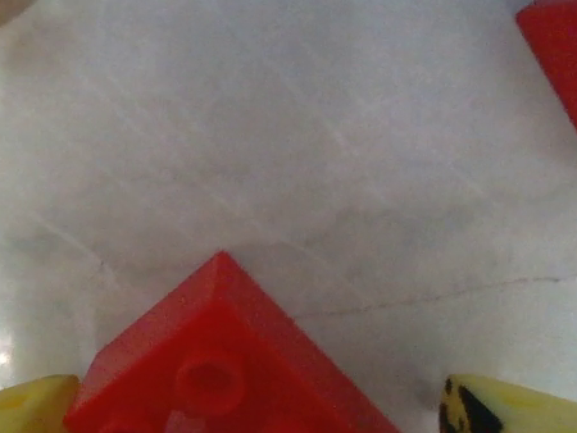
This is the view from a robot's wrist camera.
**How far away does the red brick at (236, 395) sit from the point where this was shot?**
roughly 6.7 cm

**distance the spot at (254, 172) and the red brick at (236, 395)**
roughly 3.5 cm

**What distance is the spot at (477, 137) from the camera at?**
roughly 8.3 cm

